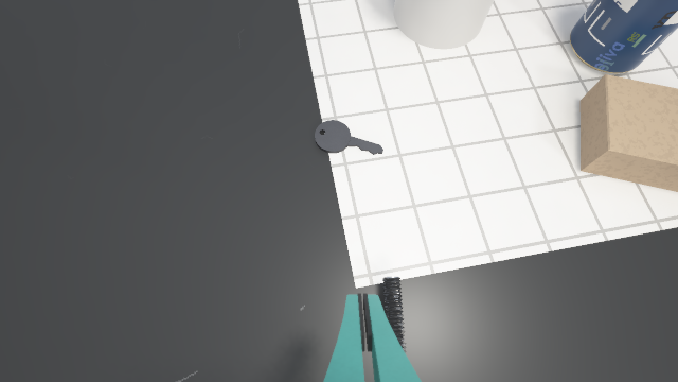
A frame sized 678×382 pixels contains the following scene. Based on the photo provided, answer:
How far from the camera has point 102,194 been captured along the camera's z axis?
0.781 feet

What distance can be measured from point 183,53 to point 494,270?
0.845 feet

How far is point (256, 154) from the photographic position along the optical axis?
25.1cm

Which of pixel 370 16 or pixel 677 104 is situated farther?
pixel 370 16

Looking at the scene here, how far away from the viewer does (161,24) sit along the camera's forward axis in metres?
0.294

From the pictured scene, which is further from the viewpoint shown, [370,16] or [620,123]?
[370,16]

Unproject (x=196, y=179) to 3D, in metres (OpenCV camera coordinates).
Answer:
(-0.090, -0.007, 0.243)

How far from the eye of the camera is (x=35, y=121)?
258 mm

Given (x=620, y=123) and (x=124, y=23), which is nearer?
(x=620, y=123)

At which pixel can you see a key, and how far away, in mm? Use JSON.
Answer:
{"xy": [341, 139], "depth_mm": 253}

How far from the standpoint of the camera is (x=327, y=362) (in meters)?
0.203

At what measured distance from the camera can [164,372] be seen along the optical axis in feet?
0.654

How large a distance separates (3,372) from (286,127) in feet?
0.662

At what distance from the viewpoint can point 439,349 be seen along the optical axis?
0.676 feet

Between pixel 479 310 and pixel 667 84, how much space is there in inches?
8.82

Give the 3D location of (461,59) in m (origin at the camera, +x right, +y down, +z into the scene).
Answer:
(0.090, -0.096, 0.285)

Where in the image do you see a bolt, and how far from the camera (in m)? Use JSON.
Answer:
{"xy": [394, 306], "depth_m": 0.199}

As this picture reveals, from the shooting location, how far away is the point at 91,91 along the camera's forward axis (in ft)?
0.880

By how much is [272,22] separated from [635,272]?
29.3 centimetres
